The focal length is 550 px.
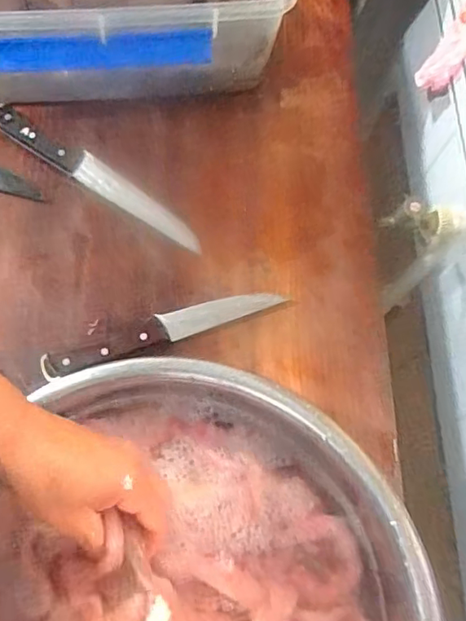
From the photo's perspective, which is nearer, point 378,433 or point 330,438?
point 330,438

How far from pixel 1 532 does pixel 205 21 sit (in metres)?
0.537

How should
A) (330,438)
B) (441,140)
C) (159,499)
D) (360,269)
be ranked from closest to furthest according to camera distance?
(159,499)
(330,438)
(360,269)
(441,140)

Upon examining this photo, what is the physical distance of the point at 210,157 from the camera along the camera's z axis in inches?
27.88

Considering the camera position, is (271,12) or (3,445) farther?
(271,12)

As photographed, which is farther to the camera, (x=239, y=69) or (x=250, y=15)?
(x=239, y=69)

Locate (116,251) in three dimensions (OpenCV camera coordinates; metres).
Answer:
(-0.134, -0.067, 0.623)

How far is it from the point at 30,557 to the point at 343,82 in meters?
0.676

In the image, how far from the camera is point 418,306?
3.126 ft

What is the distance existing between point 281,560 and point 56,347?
0.297 metres

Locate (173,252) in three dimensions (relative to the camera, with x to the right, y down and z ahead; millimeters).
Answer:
(-70, -66, 629)

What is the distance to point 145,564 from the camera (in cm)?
33.8

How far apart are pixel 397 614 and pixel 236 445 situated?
176 mm

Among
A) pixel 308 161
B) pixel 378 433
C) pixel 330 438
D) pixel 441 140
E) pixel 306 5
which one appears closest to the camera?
pixel 330 438

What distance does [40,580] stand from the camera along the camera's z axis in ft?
1.357

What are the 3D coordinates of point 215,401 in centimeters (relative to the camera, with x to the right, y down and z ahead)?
(-1.6, 7.9, 48.0)

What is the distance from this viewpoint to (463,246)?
816 millimetres

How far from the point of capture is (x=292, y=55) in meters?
0.752

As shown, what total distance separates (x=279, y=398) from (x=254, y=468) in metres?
0.068

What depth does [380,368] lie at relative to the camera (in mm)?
611

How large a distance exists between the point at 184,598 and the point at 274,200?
17.68 inches

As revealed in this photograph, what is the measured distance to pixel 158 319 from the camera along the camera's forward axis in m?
0.572

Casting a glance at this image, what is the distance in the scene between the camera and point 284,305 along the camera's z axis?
0.624 m
